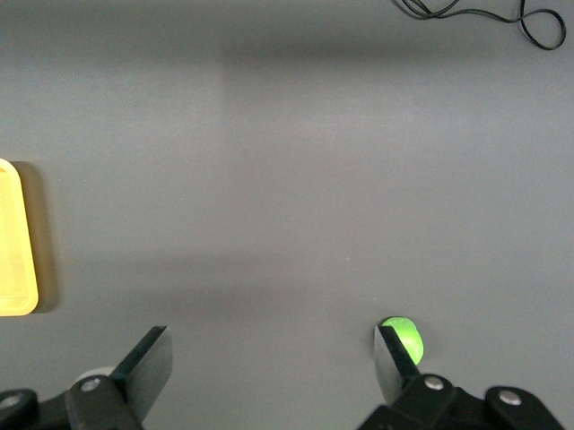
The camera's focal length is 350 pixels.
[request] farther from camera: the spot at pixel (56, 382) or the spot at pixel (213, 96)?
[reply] The spot at pixel (56, 382)
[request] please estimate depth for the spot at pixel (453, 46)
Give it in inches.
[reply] ~20.6 in
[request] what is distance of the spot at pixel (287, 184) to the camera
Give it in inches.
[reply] ~22.1 in
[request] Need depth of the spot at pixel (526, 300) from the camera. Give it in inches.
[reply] ~23.0 in
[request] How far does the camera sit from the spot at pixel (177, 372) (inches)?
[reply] ~24.4 in
